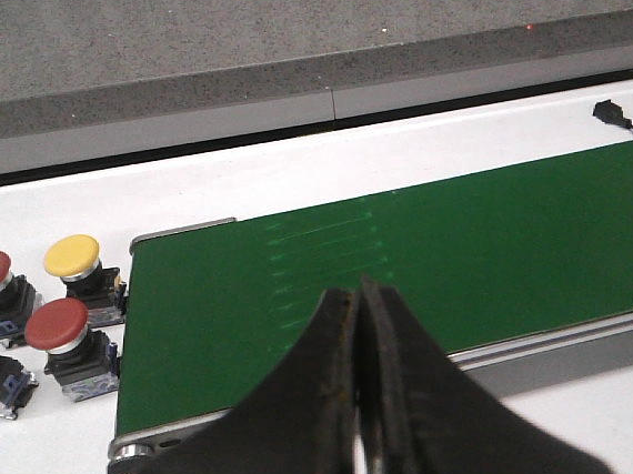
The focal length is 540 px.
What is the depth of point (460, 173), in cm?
54.1
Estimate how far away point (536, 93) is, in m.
0.639
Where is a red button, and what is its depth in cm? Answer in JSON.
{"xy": [56, 325], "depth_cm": 34.9}
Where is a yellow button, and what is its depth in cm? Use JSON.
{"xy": [72, 255], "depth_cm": 39.3}
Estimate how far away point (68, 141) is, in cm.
56.1
